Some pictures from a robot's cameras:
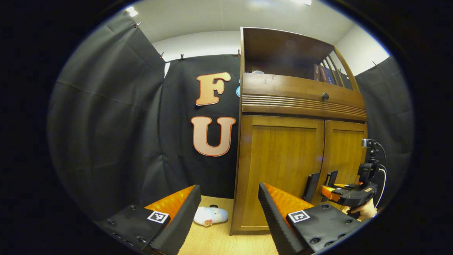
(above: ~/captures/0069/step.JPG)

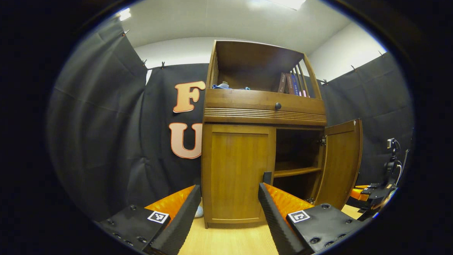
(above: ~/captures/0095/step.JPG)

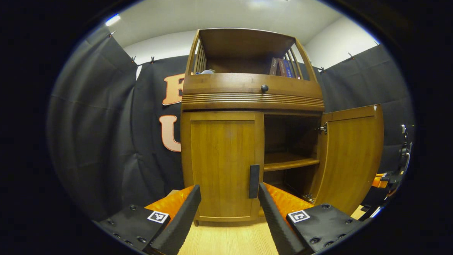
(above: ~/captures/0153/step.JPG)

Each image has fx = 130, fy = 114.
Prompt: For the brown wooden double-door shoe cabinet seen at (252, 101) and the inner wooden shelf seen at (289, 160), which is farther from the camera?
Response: inner wooden shelf

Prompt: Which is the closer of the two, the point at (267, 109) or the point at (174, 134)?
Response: point at (267, 109)

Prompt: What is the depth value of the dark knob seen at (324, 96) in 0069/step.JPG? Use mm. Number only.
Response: 297

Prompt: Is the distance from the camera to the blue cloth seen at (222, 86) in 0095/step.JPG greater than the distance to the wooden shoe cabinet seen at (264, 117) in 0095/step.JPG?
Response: yes

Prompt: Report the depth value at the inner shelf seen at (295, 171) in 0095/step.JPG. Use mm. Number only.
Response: 480

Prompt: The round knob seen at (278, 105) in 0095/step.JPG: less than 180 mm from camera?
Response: no

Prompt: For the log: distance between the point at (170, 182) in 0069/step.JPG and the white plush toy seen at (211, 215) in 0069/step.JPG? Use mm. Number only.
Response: 527

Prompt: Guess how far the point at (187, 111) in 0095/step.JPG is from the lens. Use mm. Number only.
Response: 977

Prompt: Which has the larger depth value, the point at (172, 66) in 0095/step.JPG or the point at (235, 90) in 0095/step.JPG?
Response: point at (172, 66) in 0095/step.JPG

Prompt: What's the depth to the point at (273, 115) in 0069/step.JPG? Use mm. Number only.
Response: 336

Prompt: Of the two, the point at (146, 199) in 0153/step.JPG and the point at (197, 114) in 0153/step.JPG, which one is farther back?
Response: point at (146, 199) in 0153/step.JPG

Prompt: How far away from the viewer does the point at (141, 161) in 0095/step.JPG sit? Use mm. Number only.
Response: 788

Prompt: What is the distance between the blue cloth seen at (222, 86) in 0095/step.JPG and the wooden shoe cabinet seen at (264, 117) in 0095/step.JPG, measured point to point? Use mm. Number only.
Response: 294

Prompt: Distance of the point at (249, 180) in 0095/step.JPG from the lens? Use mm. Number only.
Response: 429

